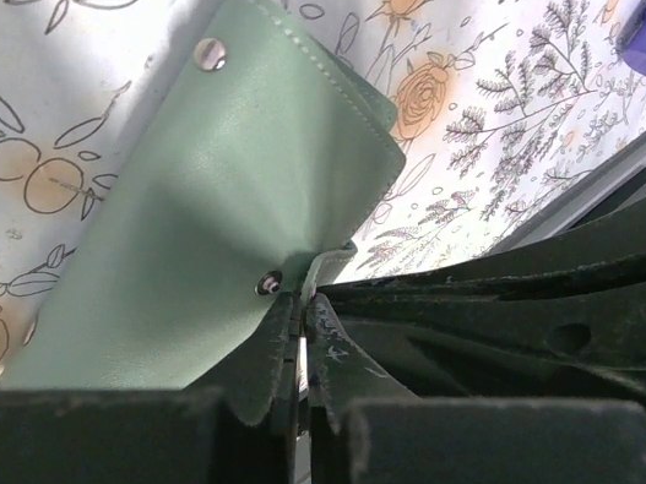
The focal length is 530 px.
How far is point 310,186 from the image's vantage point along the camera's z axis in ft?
0.44

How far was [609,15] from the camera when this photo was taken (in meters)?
0.23

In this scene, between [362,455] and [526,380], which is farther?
[526,380]

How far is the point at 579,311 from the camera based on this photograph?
112mm

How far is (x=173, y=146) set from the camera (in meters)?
0.11

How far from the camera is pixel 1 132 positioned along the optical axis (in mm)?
94

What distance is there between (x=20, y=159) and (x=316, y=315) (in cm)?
6.9

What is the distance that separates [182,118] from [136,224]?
0.03 metres

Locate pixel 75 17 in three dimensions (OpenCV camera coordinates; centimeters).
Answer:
(-4.4, -4.0, 9.2)

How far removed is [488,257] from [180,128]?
0.08m

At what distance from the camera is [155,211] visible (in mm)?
115

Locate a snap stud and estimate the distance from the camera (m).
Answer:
[269, 287], 0.143 m

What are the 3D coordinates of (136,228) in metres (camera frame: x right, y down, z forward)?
(-0.041, -0.003, 0.115)

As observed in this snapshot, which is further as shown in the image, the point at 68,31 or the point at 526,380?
the point at 526,380

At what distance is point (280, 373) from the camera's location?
0.09 metres

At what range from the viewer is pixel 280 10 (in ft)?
0.36

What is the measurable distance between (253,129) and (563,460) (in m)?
0.10

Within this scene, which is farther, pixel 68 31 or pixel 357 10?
pixel 357 10
